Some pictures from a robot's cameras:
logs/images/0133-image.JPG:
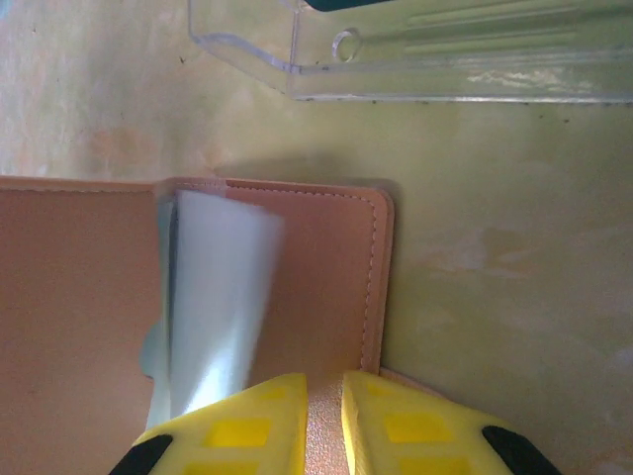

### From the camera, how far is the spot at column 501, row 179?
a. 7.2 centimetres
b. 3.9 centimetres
a

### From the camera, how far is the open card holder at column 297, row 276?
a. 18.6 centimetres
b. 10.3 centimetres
b

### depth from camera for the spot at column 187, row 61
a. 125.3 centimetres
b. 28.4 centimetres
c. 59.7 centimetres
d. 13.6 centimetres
d

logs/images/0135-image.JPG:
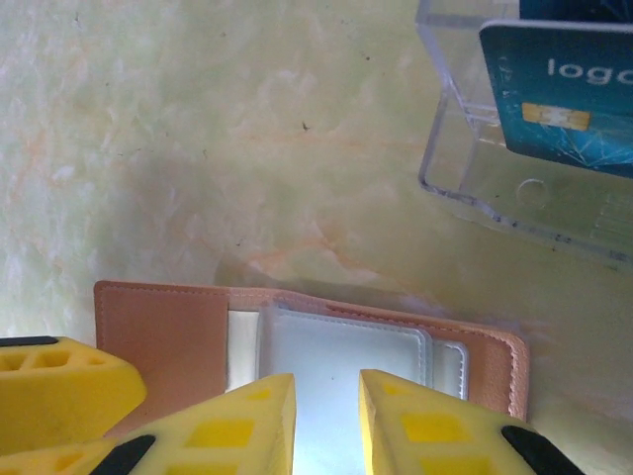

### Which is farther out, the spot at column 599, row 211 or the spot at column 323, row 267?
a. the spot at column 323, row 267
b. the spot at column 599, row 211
a

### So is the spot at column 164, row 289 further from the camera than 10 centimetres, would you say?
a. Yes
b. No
a

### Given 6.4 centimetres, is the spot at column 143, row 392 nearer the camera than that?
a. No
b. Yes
a

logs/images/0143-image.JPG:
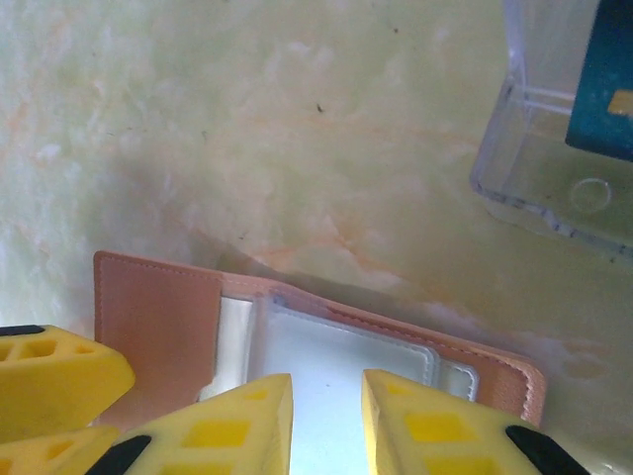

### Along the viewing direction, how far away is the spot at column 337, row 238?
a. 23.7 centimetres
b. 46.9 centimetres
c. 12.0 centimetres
c

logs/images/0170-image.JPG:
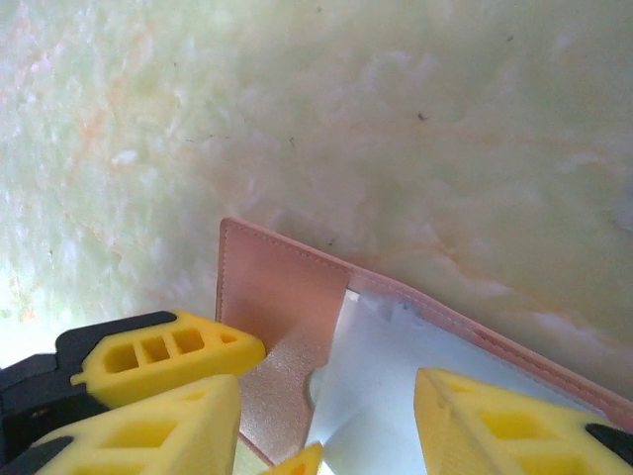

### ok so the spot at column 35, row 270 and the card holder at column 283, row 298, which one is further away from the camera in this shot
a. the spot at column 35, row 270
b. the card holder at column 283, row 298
a

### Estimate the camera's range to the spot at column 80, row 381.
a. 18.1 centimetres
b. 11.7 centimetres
b

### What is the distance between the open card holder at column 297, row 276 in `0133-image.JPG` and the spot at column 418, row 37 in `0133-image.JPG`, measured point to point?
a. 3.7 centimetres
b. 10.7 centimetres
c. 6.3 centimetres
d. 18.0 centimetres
c

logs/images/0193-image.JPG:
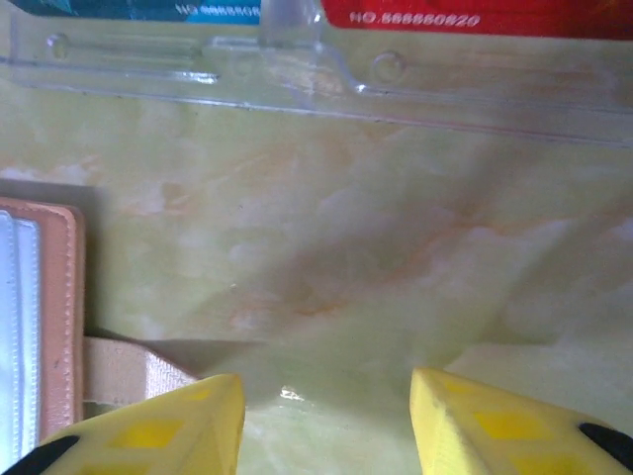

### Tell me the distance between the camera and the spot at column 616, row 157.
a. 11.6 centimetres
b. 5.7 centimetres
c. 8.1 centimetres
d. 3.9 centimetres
c

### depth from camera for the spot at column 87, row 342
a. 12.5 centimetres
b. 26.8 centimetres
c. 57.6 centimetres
a

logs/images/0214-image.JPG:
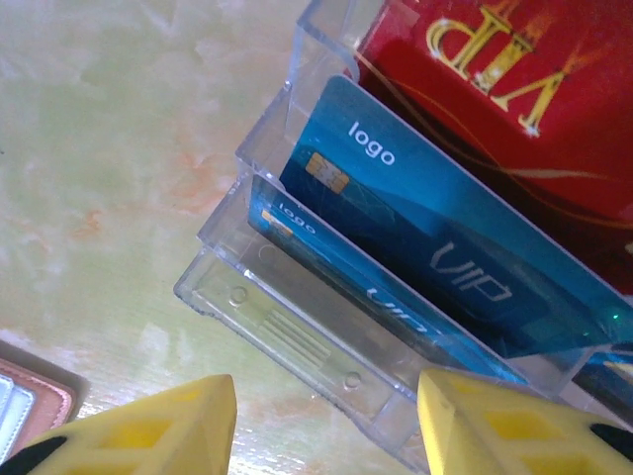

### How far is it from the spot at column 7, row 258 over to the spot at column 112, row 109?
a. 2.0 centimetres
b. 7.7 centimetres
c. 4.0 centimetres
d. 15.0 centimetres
b

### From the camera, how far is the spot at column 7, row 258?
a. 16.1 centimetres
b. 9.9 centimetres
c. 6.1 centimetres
a

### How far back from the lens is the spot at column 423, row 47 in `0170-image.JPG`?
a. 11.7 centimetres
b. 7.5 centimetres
a

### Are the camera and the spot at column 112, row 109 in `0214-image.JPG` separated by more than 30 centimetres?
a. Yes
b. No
b

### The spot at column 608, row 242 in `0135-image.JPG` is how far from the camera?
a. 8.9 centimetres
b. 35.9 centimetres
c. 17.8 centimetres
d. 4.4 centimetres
a

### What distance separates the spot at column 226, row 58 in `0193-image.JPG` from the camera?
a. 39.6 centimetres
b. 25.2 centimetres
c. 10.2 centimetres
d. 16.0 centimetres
c

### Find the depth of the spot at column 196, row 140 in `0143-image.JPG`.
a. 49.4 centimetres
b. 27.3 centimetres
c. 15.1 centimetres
c

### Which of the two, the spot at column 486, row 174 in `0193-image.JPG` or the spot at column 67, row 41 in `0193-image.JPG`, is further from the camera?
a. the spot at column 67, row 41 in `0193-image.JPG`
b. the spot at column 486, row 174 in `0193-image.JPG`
a

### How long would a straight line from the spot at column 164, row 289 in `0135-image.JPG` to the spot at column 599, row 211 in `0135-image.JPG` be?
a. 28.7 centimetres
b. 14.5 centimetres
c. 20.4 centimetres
b

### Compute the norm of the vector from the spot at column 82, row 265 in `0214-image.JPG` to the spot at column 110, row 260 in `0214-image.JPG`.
1.2 centimetres

